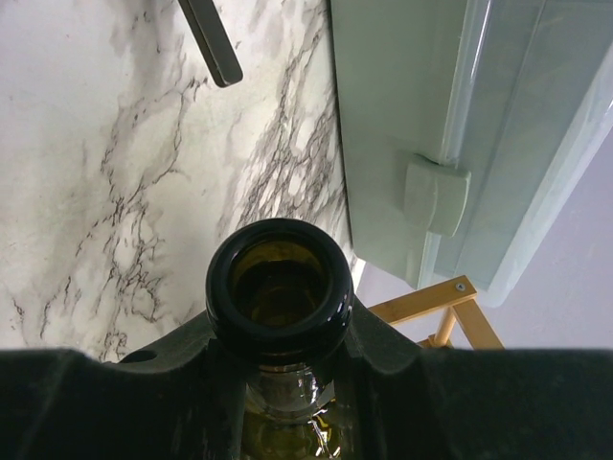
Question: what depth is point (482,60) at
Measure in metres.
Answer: Around 0.254 m

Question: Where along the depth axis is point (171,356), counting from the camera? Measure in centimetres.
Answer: Around 7.3 cm

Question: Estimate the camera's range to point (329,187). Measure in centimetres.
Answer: Around 41.6 cm

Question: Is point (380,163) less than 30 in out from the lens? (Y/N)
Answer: Y

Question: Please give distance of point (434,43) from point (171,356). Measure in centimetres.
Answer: Around 26.3 cm

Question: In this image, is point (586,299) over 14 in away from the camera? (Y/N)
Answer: Y

